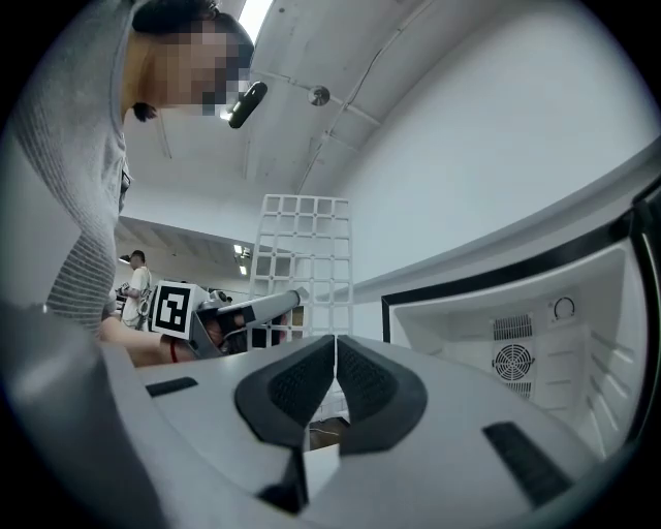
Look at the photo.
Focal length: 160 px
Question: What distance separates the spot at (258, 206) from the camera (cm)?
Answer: 225.9 cm.

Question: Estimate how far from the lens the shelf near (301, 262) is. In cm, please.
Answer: 245.7 cm.

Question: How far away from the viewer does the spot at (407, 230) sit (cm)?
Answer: 94.6 cm.

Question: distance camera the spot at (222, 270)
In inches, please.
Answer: 165.8 in.

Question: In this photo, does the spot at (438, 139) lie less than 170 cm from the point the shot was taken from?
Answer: Yes.

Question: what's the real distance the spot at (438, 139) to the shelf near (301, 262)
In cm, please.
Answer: 225.0 cm.

